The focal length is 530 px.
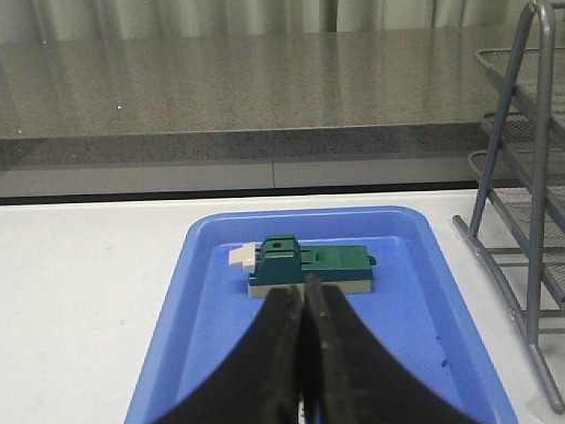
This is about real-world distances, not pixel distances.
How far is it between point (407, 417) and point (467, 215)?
0.604 meters

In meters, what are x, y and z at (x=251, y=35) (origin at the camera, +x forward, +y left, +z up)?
(1.108, 0.063, 0.366)

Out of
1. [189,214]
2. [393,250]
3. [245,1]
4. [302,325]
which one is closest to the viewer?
[302,325]

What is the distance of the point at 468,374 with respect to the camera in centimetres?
39.9

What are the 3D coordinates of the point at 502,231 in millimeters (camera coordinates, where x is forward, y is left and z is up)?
(595, -246, -21)

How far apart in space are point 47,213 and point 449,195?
20.24 inches

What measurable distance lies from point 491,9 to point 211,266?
3.096ft

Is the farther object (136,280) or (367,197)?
(367,197)

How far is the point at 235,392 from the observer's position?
0.075 m

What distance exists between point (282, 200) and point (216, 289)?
194 millimetres

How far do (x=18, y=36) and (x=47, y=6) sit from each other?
11.3 centimetres

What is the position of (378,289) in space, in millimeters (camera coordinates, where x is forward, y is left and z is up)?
(520, -93, -75)

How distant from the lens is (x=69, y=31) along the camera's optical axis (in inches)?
45.16

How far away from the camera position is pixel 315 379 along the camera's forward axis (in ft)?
0.310

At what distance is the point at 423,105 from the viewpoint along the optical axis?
2.313 feet

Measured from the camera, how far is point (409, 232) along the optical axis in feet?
1.894

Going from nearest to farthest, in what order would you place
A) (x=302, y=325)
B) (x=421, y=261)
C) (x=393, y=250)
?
1. (x=302, y=325)
2. (x=421, y=261)
3. (x=393, y=250)

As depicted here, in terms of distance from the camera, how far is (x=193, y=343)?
0.471 meters

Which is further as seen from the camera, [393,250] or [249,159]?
[249,159]

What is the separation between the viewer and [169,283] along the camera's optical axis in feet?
1.655

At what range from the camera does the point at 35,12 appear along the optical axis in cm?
117.2

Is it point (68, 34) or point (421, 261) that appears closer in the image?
point (421, 261)

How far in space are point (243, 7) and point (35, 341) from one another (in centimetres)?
79.6
